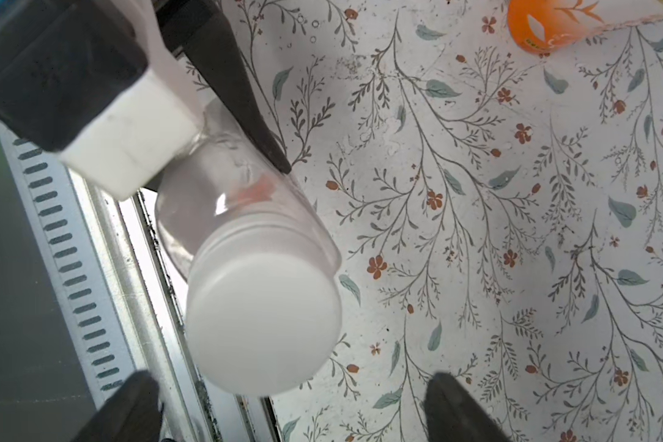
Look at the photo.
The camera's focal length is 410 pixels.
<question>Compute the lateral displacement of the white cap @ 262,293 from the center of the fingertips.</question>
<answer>0.8 cm left</answer>
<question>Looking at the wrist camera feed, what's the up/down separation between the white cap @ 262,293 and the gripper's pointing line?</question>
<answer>1.9 cm up</answer>
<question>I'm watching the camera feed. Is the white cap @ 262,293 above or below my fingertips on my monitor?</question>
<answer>above</answer>
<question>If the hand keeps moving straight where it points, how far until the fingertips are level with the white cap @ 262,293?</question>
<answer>1.2 cm</answer>
